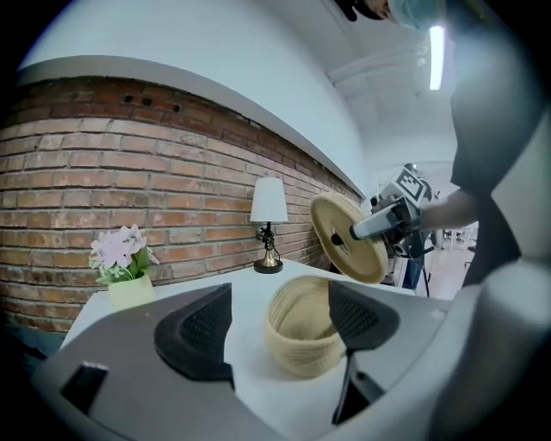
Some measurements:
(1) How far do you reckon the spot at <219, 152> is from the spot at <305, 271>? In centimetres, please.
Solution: roughly 61.6 cm
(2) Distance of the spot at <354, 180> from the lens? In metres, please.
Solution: The depth is 1.473 m.
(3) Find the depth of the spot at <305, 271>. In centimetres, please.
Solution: It's roughly 53.2 cm from the lens.
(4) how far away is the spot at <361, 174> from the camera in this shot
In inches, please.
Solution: It's 72.5 in away.
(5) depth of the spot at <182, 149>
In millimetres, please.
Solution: The depth is 366 mm.
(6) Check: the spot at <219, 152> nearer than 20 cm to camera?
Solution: no
